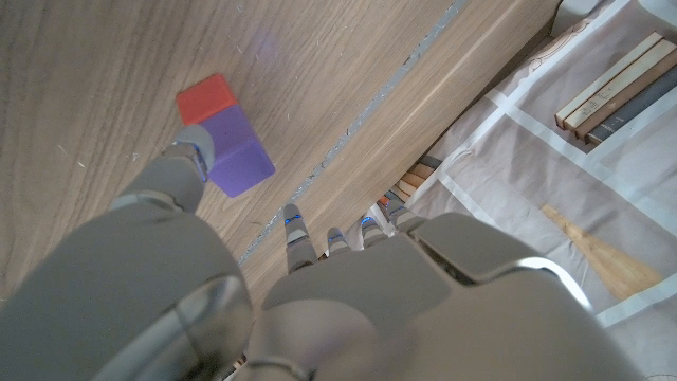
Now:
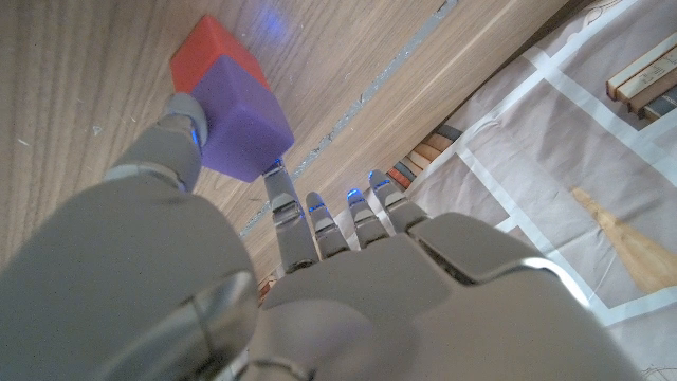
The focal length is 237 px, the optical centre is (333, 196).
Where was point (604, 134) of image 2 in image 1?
[560, 158]
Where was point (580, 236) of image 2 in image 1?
[554, 249]
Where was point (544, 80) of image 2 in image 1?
[505, 115]
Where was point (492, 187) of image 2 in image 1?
[472, 208]
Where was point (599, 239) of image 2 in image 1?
[571, 251]
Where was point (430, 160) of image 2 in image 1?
[416, 187]
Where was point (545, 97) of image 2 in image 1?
[508, 129]
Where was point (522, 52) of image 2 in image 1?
[484, 93]
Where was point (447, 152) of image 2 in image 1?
[431, 179]
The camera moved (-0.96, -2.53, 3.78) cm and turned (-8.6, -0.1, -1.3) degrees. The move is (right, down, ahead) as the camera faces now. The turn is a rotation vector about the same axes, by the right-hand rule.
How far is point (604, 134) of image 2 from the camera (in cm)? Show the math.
Match in image 1: (560, 158)
Lens distortion: small
Corrected for the turn = (560, 158) rotated by (8.6, 0.1, 1.3) degrees = (570, 126)
Shift in x = 570 - 604 = -34 px
Pixels from centre = 570 - 333 = 237 px
Depth = (focal length * move right - pixels from centre * move ahead) / shift = (237 * (-0.96) - 237 * 3.78) / (-34) = (-227.52 - 895.86) / (-34) = -1123.38 / (-34) = 33.0 cm
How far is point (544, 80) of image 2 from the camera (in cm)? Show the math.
Match in image 1: (505, 115)
Lens distortion: small, but non-square pixels can throw off triangulation
Estimated depth ~ 36.5 cm
